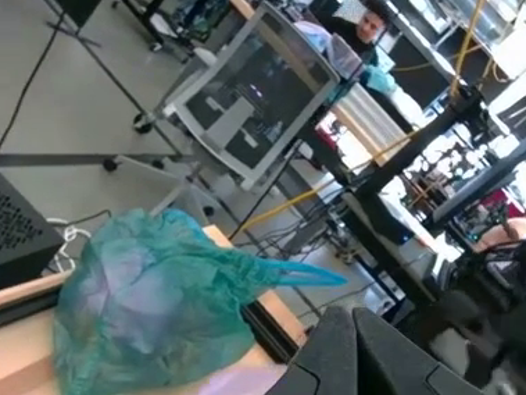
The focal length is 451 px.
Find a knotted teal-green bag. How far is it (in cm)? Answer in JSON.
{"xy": [144, 307], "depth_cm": 52.8}
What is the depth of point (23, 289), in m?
0.535
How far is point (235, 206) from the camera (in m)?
3.003
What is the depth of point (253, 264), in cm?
66.4
